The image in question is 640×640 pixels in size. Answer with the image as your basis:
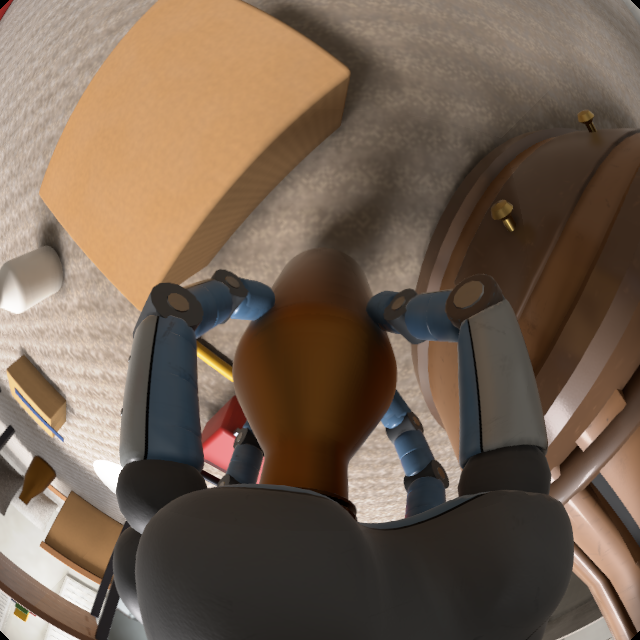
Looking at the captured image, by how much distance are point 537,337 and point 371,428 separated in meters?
0.121

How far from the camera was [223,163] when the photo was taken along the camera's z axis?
0.153 m

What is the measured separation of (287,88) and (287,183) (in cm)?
17.3

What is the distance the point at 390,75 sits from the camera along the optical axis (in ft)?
0.752

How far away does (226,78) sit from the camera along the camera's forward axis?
12.4 cm

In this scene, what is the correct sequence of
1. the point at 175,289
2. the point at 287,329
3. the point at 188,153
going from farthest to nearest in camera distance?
the point at 188,153, the point at 287,329, the point at 175,289

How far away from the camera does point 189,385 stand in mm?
66

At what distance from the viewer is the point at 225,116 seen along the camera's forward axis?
0.138m

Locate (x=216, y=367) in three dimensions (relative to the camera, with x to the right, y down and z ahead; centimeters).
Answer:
(-16.5, 7.6, 40.2)

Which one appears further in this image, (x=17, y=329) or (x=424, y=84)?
(x=17, y=329)

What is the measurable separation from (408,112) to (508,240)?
0.213 meters

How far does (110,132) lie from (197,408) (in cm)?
23.4

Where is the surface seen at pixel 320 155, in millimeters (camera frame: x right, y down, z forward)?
(1, -199, 284)

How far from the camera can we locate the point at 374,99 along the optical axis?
247 millimetres

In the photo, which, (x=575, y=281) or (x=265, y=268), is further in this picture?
(x=265, y=268)

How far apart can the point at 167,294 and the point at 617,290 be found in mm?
196

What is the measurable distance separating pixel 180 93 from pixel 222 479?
269 mm

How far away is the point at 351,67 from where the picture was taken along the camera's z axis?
8.94 inches

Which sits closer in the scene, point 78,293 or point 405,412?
point 405,412

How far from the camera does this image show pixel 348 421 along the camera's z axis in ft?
0.354

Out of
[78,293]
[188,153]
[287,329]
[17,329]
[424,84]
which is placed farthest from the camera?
[17,329]

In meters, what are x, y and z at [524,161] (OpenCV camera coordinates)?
(0.207, -0.161, 0.183)

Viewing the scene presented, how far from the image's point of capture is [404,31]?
192 millimetres
